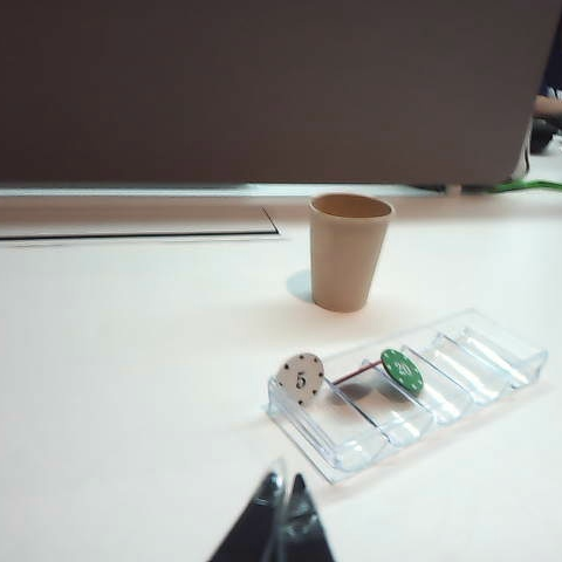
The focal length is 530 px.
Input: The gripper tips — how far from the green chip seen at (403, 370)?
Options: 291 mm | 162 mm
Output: 291 mm
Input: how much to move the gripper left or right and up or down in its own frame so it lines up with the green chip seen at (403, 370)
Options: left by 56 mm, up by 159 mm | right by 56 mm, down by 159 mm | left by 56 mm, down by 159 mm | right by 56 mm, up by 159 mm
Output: right by 56 mm, down by 159 mm
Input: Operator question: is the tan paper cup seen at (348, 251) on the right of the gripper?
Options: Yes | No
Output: Yes
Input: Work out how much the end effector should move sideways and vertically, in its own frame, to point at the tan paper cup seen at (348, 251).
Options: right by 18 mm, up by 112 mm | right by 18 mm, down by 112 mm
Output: right by 18 mm, down by 112 mm
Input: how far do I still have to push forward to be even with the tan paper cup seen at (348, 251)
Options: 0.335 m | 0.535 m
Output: 0.335 m
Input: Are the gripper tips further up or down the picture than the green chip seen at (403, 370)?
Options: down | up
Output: down
